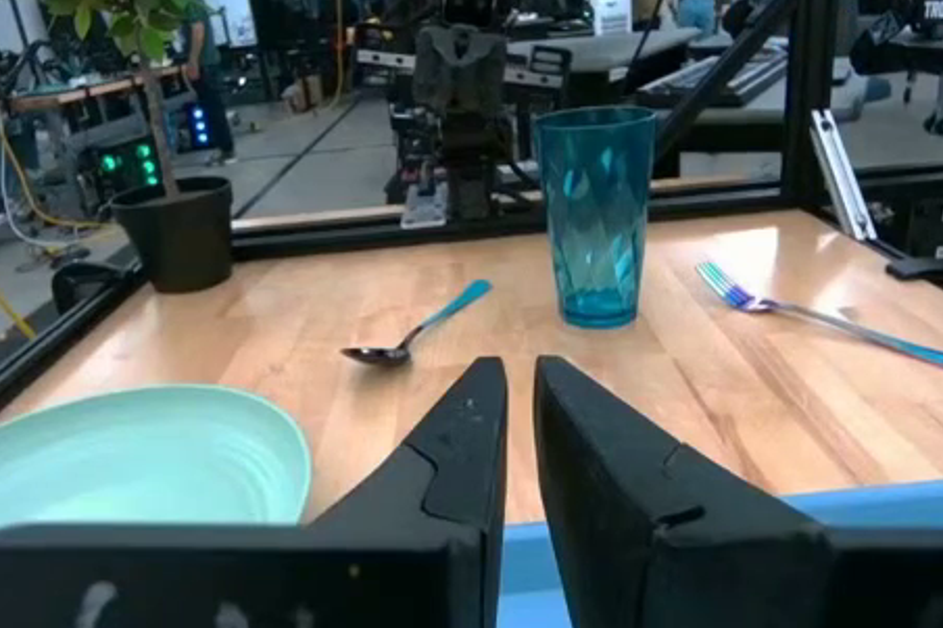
[INFO] forward reach from the gripper tips to the cup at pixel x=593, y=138 (millimetres): 370
[INFO] tool tip to the plate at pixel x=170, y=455 along axis (millimetres): 254
[INFO] fingertips to the spoon (millimetres): 382
[INFO] side offset from the jaws to the plate (millimetres; use signs: + is right): -184
[INFO] the cup left-right relation to gripper: right
[INFO] vertical error from the tool axis to the plate, wrist view (millimetres; positive means down): +188
